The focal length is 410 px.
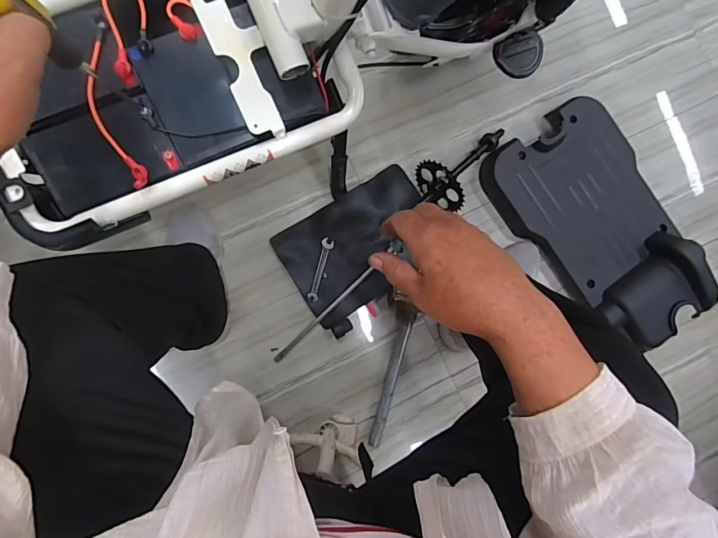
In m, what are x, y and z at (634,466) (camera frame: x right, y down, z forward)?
(0.173, 0.123, 0.255)

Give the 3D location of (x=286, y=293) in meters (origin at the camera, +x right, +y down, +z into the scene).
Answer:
(-0.133, 0.044, 0.762)

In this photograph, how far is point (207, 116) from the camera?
510 millimetres

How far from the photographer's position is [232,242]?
75.8 cm

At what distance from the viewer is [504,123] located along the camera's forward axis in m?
0.814

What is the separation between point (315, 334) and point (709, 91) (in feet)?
3.295

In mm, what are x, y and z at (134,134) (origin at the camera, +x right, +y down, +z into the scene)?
(-271, -163, 496)

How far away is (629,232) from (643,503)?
2.276ft

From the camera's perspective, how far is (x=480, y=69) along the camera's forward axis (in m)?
0.824

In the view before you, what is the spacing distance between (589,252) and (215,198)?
718mm

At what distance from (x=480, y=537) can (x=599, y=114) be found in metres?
0.810

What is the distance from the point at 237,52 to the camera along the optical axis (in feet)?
1.623

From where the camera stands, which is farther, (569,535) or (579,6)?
(579,6)

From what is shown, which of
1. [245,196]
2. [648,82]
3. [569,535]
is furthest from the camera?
[648,82]

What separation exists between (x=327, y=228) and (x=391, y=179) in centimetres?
15.7

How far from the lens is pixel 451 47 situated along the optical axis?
617 millimetres

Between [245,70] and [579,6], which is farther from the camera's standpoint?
[579,6]

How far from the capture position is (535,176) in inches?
30.56

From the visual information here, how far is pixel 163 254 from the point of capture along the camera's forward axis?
0.592m

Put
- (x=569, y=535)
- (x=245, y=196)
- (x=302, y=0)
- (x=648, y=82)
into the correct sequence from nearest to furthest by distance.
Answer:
(x=569, y=535) < (x=302, y=0) < (x=245, y=196) < (x=648, y=82)

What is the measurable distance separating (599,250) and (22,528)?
877 mm

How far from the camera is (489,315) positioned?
0.269 metres

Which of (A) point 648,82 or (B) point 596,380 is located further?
(A) point 648,82
